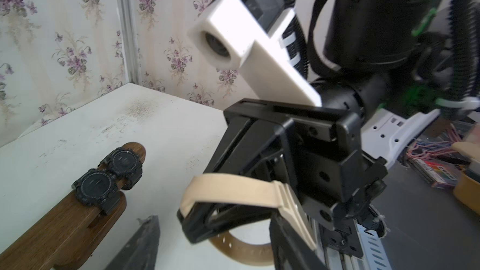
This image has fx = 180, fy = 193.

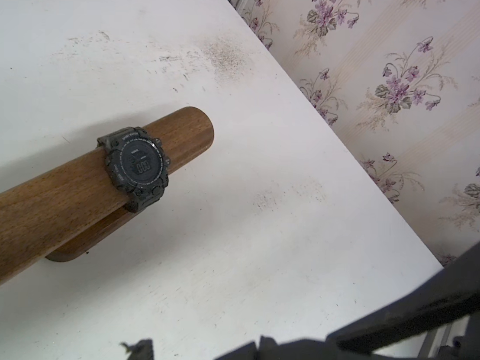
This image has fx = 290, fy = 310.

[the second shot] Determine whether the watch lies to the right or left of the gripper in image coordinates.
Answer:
Left.
